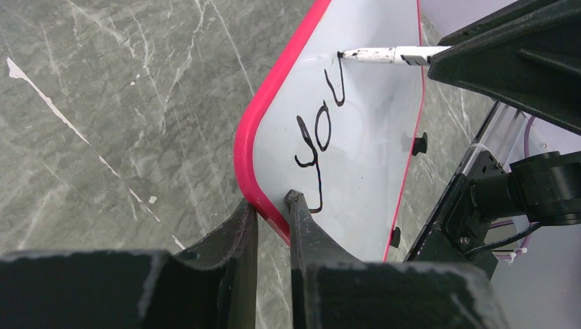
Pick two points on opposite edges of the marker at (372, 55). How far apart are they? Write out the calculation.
Physical size ≈ 5.0 cm
Edges: (339, 55), (432, 55)
Size in the image = 432 - 339 = 93 px
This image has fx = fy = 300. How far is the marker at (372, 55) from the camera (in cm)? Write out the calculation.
Distance = focal length × physical size / size in the image = 300 × 5.0 / 93 = 16.1 cm
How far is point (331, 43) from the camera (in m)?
0.162
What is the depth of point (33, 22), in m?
0.277
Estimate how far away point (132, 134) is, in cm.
28.5
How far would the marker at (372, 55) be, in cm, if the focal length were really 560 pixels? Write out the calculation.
Distance = focal length × physical size / size in the image = 560 × 5.0 / 93 = 30.1 cm
